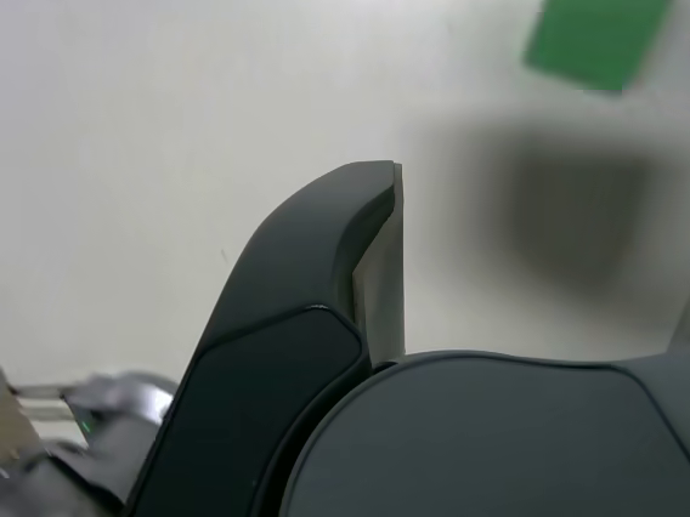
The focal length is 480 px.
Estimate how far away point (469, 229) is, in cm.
26.1
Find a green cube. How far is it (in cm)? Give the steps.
Position in the image: (598, 22)
Opposite edges: (541, 3), (652, 44)
Size in the image = sqrt((652 - 541)^2 + (44 - 3)^2) = 118 px
True size: about 5.0 cm
Distance = focal length * true size / size in the image = 480 * 5.0 / 118 = 20.3 cm
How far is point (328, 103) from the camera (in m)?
0.24
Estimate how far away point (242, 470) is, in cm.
5.7
